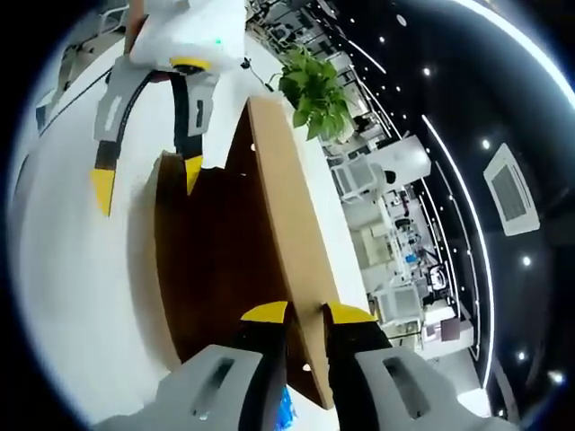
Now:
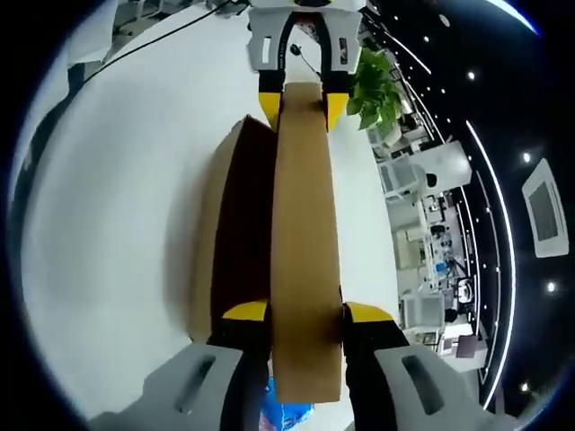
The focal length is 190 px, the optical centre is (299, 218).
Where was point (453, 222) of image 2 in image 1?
[417, 213]
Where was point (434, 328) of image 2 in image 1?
[413, 317]
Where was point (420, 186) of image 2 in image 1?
[379, 184]
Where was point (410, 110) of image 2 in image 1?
[365, 110]
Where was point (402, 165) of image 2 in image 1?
[358, 166]
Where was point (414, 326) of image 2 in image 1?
[392, 319]
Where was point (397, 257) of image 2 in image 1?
[364, 255]
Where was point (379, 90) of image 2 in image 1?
[325, 99]
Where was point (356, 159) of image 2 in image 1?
[307, 169]
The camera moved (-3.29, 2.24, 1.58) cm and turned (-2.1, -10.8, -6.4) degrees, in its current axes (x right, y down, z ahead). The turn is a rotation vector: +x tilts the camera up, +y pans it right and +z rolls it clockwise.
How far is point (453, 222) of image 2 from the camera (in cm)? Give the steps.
Same point in image 1: (417, 213)
Lens distortion: too large to triangulate
Estimated depth ~ 394.0 cm
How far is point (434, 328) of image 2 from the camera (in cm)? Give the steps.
Same point in image 1: (413, 317)
Lens distortion: too large to triangulate
Estimated depth ~ 139.0 cm
